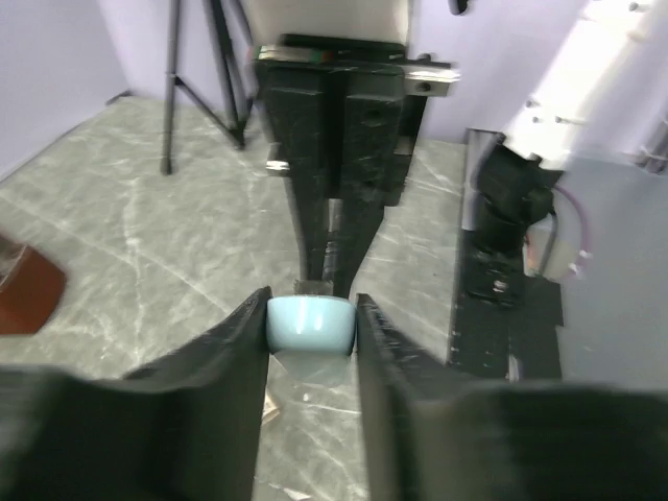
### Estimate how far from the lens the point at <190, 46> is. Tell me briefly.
About 0.763 m from the camera.

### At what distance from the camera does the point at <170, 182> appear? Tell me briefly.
Roughly 0.648 m.

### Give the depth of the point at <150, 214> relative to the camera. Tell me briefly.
Roughly 0.598 m.

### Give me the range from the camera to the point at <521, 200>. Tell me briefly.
0.445 m or so.

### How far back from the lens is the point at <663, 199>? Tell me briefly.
Approximately 0.617 m.

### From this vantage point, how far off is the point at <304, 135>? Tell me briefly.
It's roughly 0.162 m from the lens.

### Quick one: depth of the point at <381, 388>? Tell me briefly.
Depth: 0.077 m.

